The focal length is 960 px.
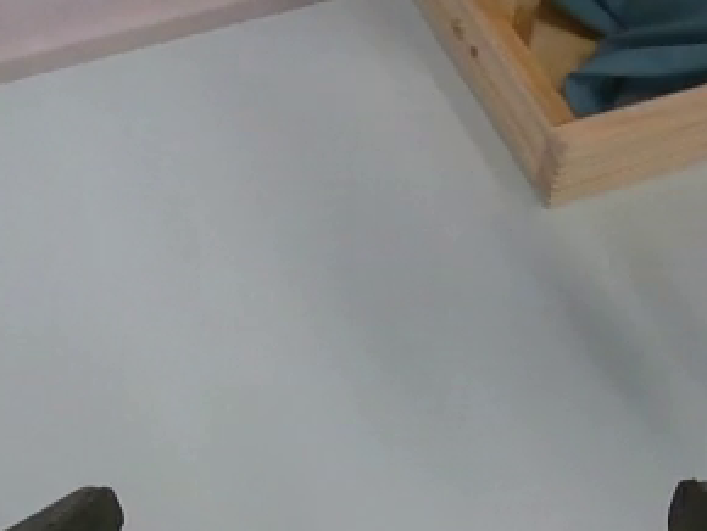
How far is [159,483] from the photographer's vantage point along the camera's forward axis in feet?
1.47

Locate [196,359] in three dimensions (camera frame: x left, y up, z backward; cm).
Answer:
(8.0, -4.9, -49.3)

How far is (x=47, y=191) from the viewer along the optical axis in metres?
0.56

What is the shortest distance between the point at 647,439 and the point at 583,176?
0.16 meters

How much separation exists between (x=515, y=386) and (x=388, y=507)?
0.311ft

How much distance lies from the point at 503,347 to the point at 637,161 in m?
0.14

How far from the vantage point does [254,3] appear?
0.68 metres

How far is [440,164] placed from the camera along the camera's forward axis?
1.899ft

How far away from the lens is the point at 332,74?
627mm

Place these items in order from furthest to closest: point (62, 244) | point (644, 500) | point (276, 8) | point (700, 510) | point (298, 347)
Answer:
point (276, 8)
point (62, 244)
point (298, 347)
point (644, 500)
point (700, 510)

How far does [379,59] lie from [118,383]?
279mm

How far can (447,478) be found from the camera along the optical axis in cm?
45.1

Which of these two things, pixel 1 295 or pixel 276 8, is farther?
pixel 276 8

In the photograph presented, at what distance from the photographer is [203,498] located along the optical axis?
1.458 ft

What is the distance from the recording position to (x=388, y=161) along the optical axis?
0.58 meters

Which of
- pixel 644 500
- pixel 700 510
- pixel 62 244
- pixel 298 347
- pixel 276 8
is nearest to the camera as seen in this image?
pixel 700 510

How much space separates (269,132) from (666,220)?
242 mm

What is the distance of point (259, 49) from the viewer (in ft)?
2.10

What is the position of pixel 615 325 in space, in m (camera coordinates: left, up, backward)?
(-0.141, -0.032, -0.507)

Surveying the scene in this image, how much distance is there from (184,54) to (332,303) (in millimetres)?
218

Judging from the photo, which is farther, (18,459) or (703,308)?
(703,308)

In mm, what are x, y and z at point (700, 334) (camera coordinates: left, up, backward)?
(-187, -37, -503)
